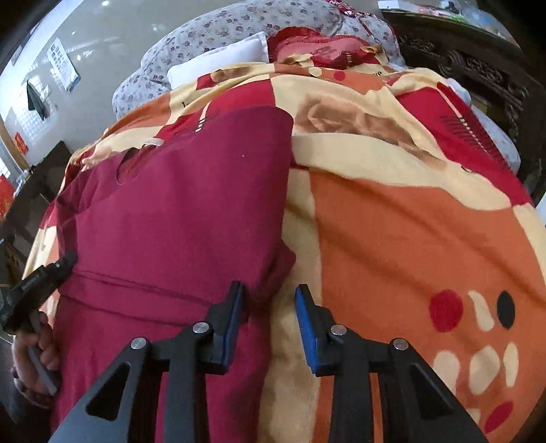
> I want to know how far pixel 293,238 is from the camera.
Roughly 0.138 m.
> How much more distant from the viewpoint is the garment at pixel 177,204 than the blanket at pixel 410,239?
Roughly 0.028 m.
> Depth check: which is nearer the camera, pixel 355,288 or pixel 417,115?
Pixel 355,288.
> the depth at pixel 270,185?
Roughly 0.129 m.
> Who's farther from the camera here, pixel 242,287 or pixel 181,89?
Pixel 181,89.
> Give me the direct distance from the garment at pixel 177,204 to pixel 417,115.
Roughly 0.363 m.
